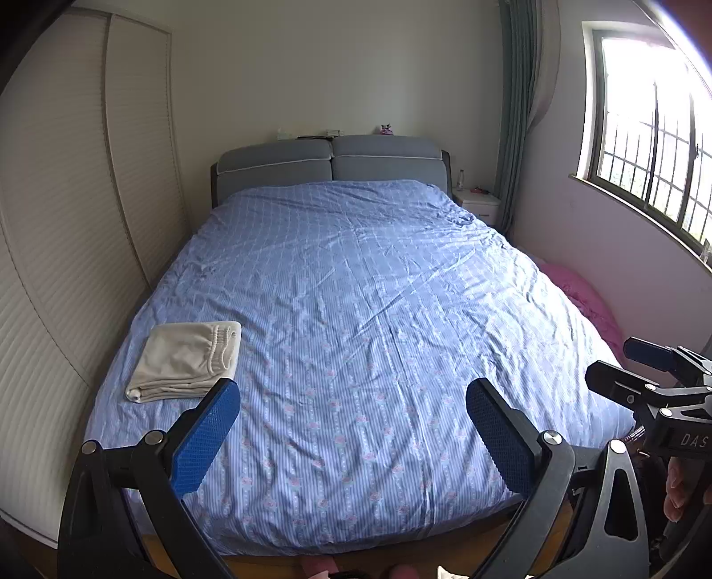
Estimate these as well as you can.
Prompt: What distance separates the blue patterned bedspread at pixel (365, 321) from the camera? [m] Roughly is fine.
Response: ~0.77 metres

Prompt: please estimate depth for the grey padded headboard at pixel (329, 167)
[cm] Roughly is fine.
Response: ~183 centimetres

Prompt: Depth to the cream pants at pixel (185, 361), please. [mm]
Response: ~589 millimetres

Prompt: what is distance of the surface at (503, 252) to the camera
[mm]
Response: ~1140 millimetres

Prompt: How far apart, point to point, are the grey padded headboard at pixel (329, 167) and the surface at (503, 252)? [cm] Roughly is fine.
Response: ~135 centimetres

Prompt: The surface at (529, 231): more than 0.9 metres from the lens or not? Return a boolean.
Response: true

